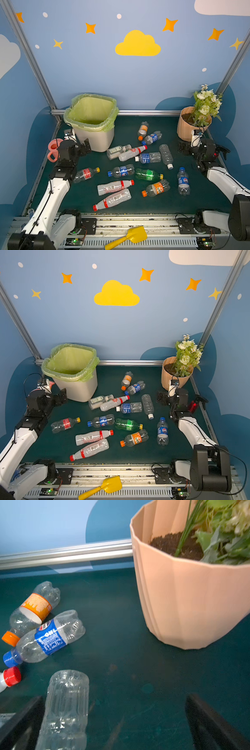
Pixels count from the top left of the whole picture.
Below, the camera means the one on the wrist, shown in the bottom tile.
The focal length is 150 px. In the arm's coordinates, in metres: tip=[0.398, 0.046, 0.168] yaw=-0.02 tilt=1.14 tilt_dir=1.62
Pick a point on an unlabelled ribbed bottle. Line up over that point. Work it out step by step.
Unlabelled ribbed bottle: pixel (66, 713)
Going straight down, the gripper lands at: (125, 724)
Offset right in the picture ~ -0.071 m
Offset up in the picture ~ 0.009 m
Picture right, in the arm's axes = (cos(yaw), sin(yaw)) = (cos(-0.02), sin(-0.02)) = (1.000, -0.020)
Picture up, in the arm's axes = (-sin(yaw), cos(yaw)) = (0.020, 1.000)
Move = offset right * picture right + offset up * picture up = -0.071 * (1.000, -0.020) + 0.009 * (0.020, 1.000) = (-0.071, 0.010) m
Goal = tip + move = (0.398, 0.046) + (-0.071, 0.010) = (0.327, 0.056) m
Distance to move = sqrt((-0.071)**2 + 0.010**2) = 0.072 m
Lined up before the move (within 0.02 m)? 0.072 >= 0.02, so no
